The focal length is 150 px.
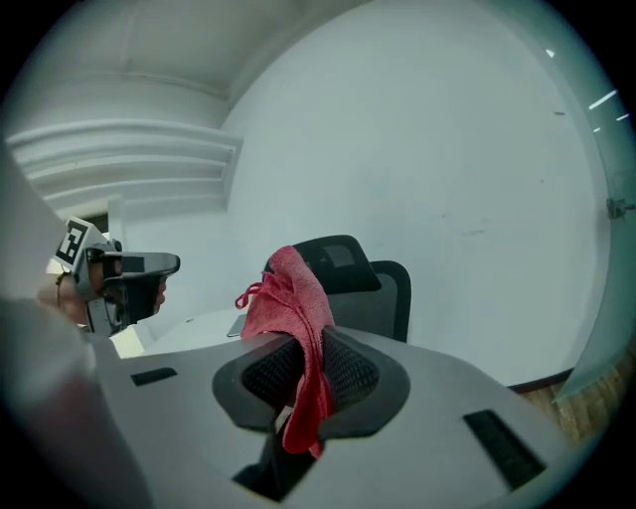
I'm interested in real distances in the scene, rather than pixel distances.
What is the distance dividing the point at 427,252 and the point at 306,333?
62.2cm

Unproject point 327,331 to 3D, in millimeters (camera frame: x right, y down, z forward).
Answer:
(6, 53, 95)

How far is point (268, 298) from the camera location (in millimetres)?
112

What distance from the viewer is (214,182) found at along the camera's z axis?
127.1 centimetres

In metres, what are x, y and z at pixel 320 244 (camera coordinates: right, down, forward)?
(0.008, -0.026, 0.451)

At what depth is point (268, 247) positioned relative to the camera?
1.047 m

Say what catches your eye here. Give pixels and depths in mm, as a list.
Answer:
- cloth [291, 297]: 109 mm
- chair [363, 284]: 403 mm

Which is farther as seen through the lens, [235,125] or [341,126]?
[235,125]

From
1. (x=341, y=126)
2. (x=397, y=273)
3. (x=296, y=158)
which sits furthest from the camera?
(x=296, y=158)

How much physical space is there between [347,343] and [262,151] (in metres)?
1.193

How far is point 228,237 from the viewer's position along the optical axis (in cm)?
130.9

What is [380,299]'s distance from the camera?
43.4 cm

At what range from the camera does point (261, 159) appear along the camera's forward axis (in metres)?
0.922

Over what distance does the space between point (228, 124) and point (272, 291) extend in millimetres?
1830

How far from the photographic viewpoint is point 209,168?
45.61 inches

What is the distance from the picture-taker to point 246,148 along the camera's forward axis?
985mm

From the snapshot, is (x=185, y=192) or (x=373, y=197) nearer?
(x=373, y=197)

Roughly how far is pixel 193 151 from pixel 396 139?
1432 mm
